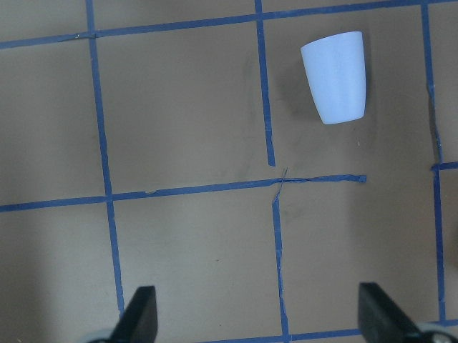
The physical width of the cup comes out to 3 inches.
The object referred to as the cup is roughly 4 inches long.
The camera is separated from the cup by 16 inches.
